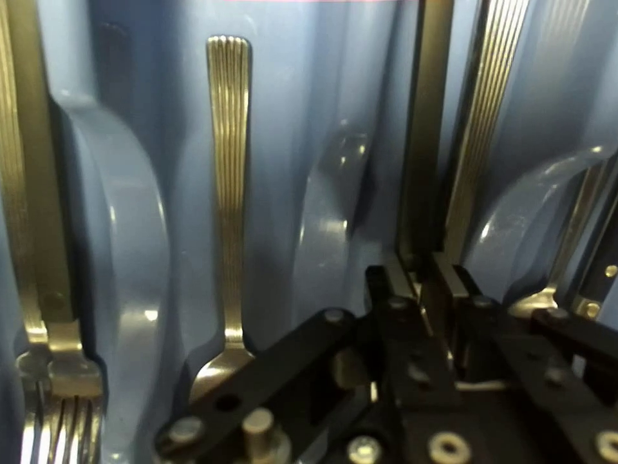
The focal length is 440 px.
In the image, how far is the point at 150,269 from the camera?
0.17m

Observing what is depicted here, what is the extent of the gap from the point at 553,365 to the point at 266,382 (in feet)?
0.20

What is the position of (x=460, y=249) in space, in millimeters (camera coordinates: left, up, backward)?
(-60, -7, -172)

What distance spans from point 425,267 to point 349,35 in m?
0.08

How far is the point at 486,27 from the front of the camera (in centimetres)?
13.6

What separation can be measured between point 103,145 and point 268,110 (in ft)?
0.17

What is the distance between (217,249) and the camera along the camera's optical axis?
0.17 metres

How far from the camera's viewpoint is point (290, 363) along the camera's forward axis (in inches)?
4.05

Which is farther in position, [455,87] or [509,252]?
[509,252]

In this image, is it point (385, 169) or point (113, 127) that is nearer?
point (113, 127)

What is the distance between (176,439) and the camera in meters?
0.08

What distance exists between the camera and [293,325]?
0.598 feet

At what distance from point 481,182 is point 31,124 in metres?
0.15

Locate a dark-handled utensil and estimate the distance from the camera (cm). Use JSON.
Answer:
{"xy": [425, 135], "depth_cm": 14.7}

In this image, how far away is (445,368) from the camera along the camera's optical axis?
0.296 feet

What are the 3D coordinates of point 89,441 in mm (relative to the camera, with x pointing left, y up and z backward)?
(94, -89, -193)

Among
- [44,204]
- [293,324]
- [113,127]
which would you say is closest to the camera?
[113,127]

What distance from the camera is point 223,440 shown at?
3.21 inches
